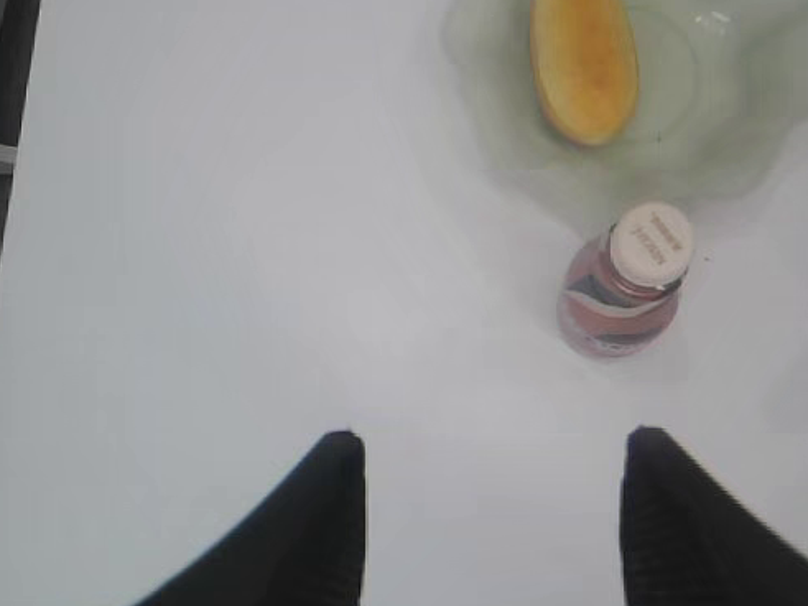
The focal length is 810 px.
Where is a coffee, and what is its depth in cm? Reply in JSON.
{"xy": [626, 282], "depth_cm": 33.0}
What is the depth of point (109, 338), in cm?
48.4
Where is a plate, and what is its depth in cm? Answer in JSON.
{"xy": [739, 86], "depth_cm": 49.5}
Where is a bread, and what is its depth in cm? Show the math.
Location: (580, 46)
Opposite edges: (530, 51), (634, 38)
Size in pixels = √((634 - 530)² + (51 - 38)²) = 105 px
Real size ≈ 5.9 cm
Depth = focal length · real size / size in pixels = 810 · 5.9 / 105 = 45.5 cm
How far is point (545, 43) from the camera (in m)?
0.45
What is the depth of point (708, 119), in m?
0.50
